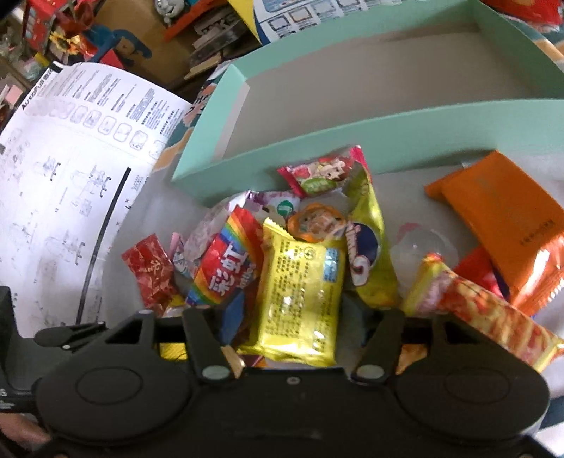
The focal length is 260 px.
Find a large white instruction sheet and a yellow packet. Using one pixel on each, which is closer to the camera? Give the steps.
Large white instruction sheet: at (81, 147), depth: about 37.1 cm
Yellow packet: at (298, 298), depth: about 15.3 cm
Compare the depths: 15.3 < 37.1
Answer: yellow packet
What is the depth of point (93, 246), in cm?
37.5
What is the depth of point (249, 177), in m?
0.231
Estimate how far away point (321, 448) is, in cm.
3.4
